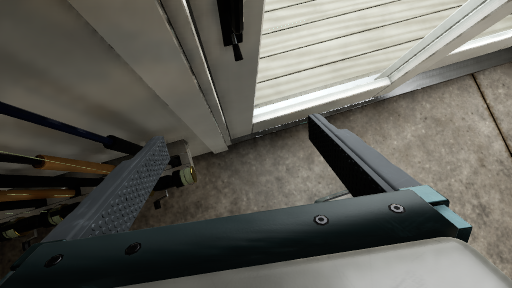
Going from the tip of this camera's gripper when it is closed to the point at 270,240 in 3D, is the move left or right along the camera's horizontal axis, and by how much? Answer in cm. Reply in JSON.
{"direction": "right", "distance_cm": 2.0}

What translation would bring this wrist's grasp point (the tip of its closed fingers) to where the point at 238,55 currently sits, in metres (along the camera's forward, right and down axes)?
(0.181, -0.013, -0.144)

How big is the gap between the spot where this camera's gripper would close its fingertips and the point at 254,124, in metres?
0.828

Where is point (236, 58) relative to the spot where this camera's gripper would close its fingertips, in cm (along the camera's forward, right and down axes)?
(18.3, -1.7, -14.0)

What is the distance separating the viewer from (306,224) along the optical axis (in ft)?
0.230

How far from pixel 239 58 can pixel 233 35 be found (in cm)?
3.7

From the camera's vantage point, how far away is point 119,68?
346 millimetres

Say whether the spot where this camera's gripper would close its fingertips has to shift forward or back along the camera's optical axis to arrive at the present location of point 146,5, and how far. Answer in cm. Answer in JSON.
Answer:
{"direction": "forward", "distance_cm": 2.9}

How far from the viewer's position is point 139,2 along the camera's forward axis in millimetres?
231

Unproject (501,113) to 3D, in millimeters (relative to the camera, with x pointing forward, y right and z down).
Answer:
(1309, 1407, -175)

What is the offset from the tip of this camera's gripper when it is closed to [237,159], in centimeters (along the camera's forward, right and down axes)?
(98.8, -8.1, 8.7)

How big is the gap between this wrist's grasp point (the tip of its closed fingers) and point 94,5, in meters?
0.189

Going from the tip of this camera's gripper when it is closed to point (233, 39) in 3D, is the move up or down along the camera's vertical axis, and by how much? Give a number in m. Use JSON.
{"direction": "up", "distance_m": 0.169}

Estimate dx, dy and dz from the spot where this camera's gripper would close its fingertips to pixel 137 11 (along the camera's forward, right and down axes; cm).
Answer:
(3.3, -10.8, -13.3)

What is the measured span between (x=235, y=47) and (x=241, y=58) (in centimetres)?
2.0

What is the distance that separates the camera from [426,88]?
4.320 feet

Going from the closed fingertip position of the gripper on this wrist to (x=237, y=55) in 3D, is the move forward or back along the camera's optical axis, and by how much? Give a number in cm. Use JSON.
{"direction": "forward", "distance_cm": 18.0}

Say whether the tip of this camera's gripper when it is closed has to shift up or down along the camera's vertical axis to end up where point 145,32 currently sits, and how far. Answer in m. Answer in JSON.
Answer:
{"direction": "up", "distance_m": 0.126}

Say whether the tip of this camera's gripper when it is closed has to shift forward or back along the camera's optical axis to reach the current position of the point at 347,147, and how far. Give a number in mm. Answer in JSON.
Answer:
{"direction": "back", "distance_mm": 70}
